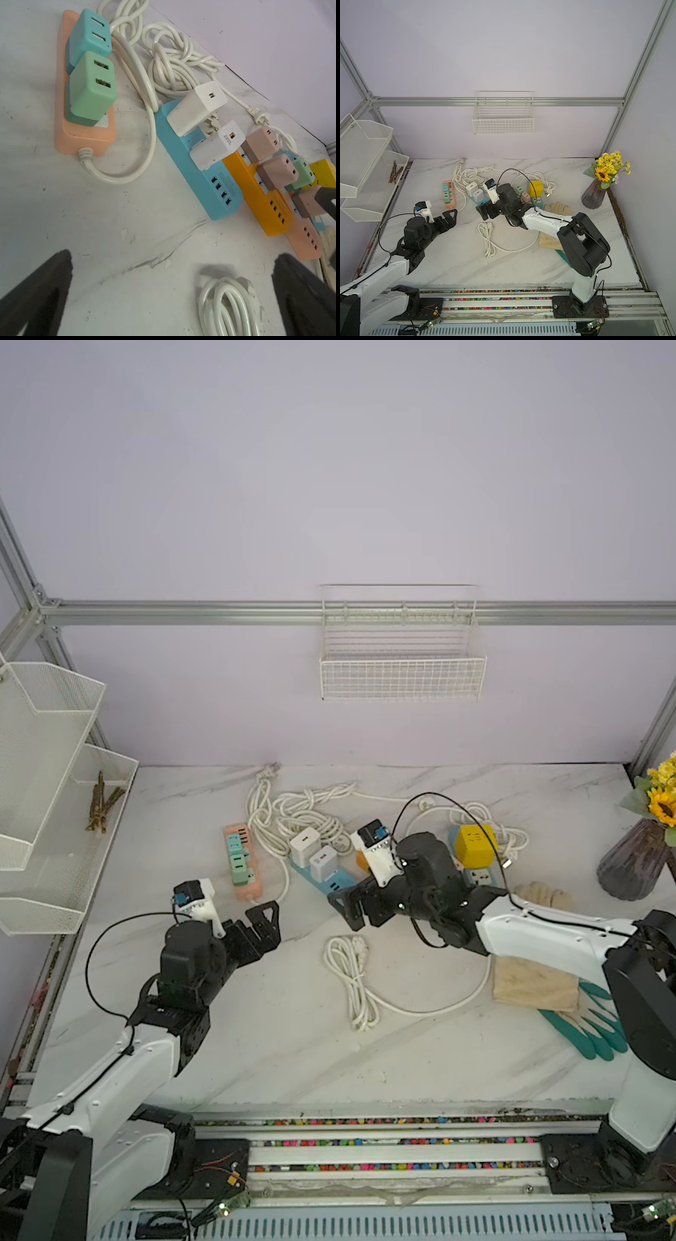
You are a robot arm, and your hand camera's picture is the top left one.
The arm's lateral step to align the jaws with the peach strip at pixel x=82, y=137 is 82mm to the left.
Along where the gripper points, the separation between its tips and the green plug at pixel x=92, y=88 is 97mm.
The approach depth from the fingertips to the teal plug at pixel x=89, y=34 is about 137mm.
